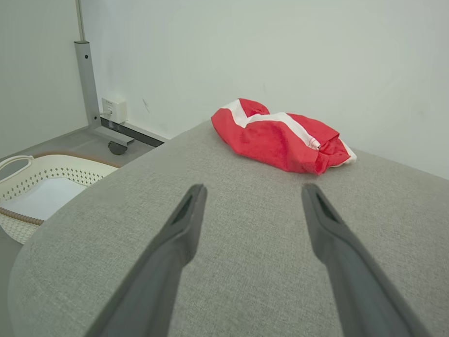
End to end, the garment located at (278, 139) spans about 24.7 centimetres.
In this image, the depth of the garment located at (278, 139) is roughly 34.8 centimetres.
